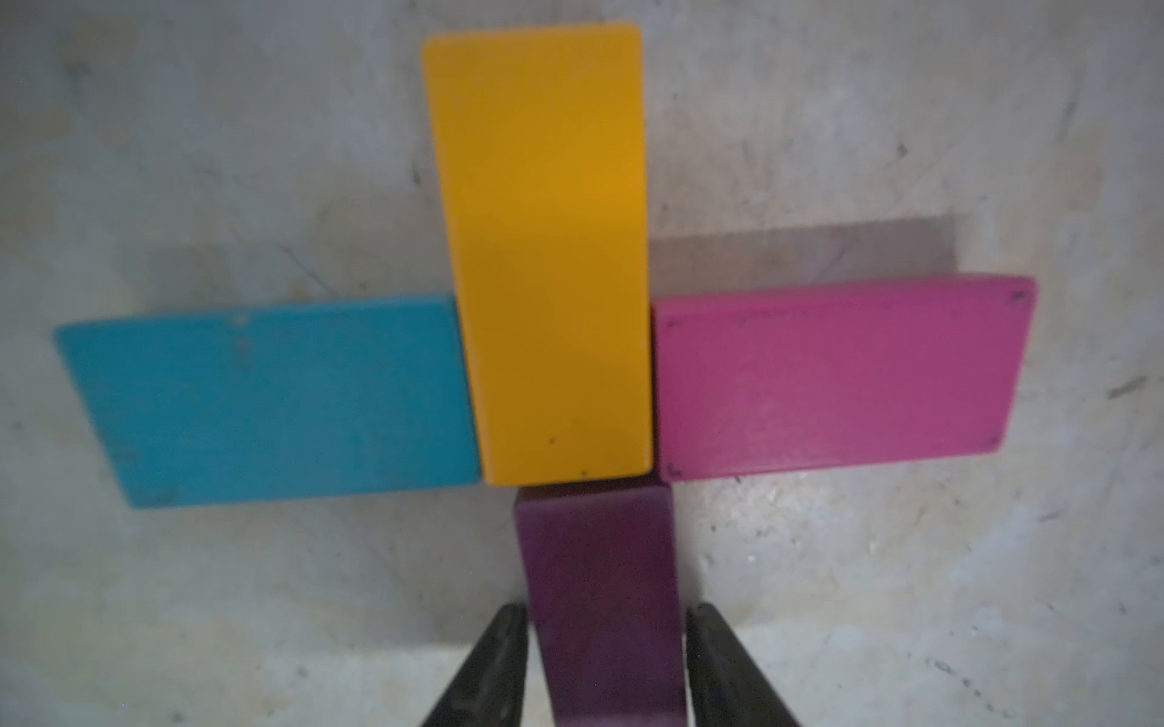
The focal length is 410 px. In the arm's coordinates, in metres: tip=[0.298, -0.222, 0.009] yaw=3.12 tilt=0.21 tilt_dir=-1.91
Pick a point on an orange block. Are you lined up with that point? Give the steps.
Orange block: pixel (541, 252)
Where the gripper would land: (594, 611)
Gap right in the image ≈ -0.009 m
Gap up in the image ≈ 0.075 m
Image right, in the arm's axes = (cos(yaw), sin(yaw)) = (cos(3.12), sin(3.12)) = (-1.000, 0.022)
Image up, in the arm's axes = (-sin(yaw), cos(yaw)) = (-0.022, -1.000)
Move = gap right · image right + gap up · image up = -0.009 · (-1.000, 0.022) + 0.075 · (-0.022, -1.000) = (0.007, -0.075) m
New position = tip + move = (0.298, -0.222) + (0.007, -0.075) = (0.305, -0.297) m
Length of the move = √(0.007² + (-0.075)²) = 0.075 m
Lined up (within 0.02 m)? 0.075 ≥ 0.02, so no
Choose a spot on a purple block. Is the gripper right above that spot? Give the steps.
Purple block: pixel (598, 555)
Where the gripper would land: (594, 611)
Gap right in the image ≈ -0.001 m
Gap up in the image ≈ 0.027 m
Image right, in the arm's axes = (cos(yaw), sin(yaw)) = (cos(3.12), sin(3.12)) = (-1.000, 0.022)
Image up, in the arm's axes = (-sin(yaw), cos(yaw)) = (-0.022, -1.000)
Move = gap right · image right + gap up · image up = -0.001 · (-1.000, 0.022) + 0.027 · (-0.022, -1.000) = (0.000, -0.027) m
New position = tip + move = (0.298, -0.222) + (0.000, -0.027) = (0.298, -0.249) m
Length of the move = √(0.000² + (-0.027)²) = 0.027 m
Lined up (within 0.02 m)? 0.027 ≥ 0.02, so no
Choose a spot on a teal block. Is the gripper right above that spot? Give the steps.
Teal block: pixel (264, 403)
Where the gripper would land: (594, 611)
Gap right in the image ≈ -0.051 m
Gap up in the image ≈ 0.055 m
Image right, in the arm's axes = (cos(yaw), sin(yaw)) = (cos(3.12), sin(3.12)) = (-1.000, 0.022)
Image up, in the arm's axes = (-sin(yaw), cos(yaw)) = (-0.022, -1.000)
Move = gap right · image right + gap up · image up = -0.051 · (-1.000, 0.022) + 0.055 · (-0.022, -1.000) = (0.050, -0.056) m
New position = tip + move = (0.298, -0.222) + (0.050, -0.056) = (0.348, -0.278) m
Length of the move = √(0.050² + (-0.056)²) = 0.075 m
Lined up (within 0.02 m)? 0.075 ≥ 0.02, so no
